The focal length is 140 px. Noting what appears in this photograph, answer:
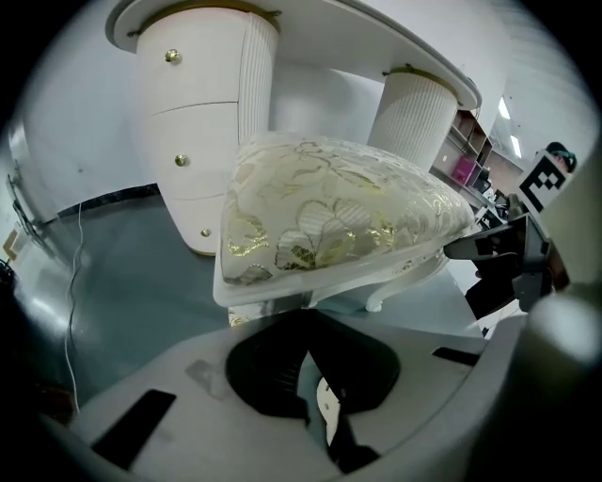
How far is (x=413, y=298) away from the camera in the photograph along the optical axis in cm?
43.6

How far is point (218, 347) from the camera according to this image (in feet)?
0.175

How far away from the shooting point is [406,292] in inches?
17.74
